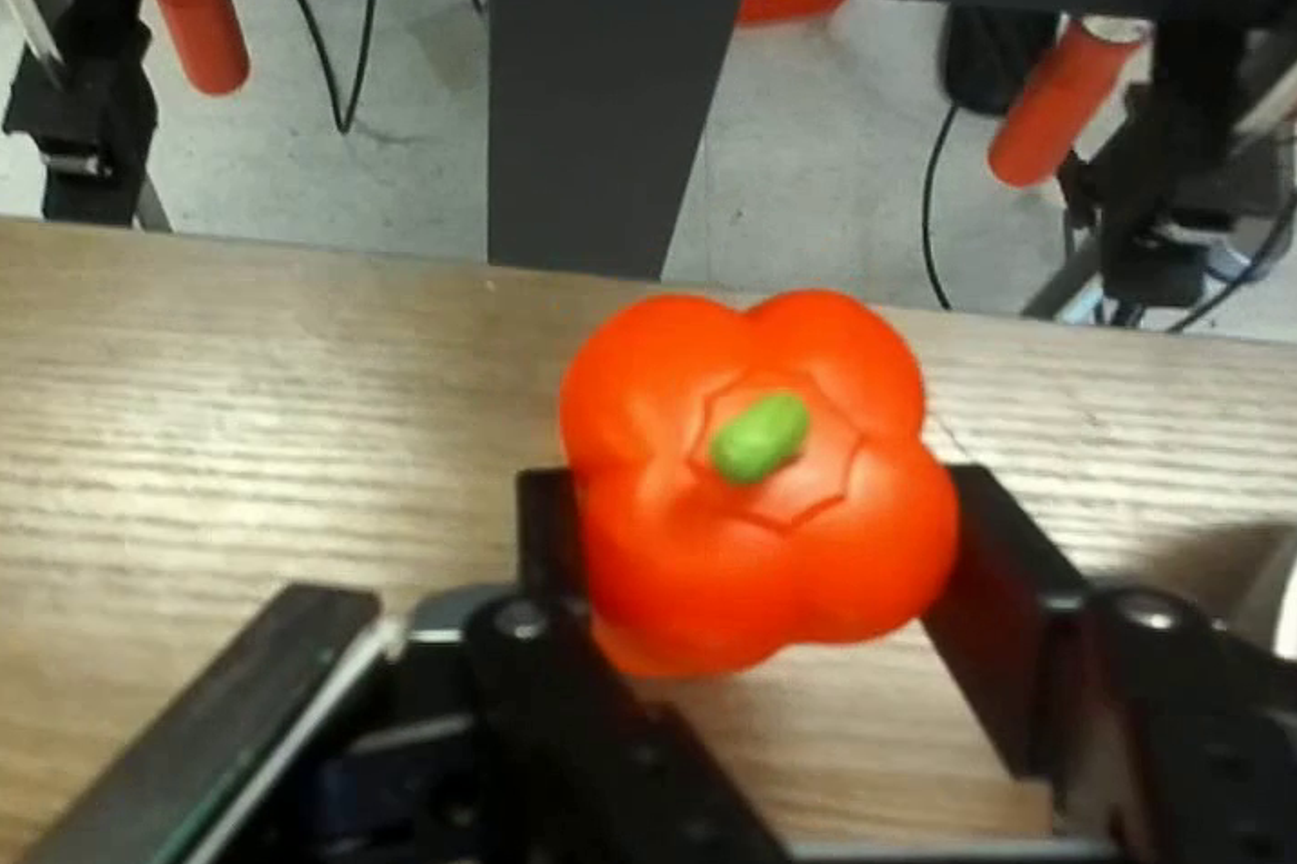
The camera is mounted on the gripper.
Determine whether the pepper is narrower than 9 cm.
Yes
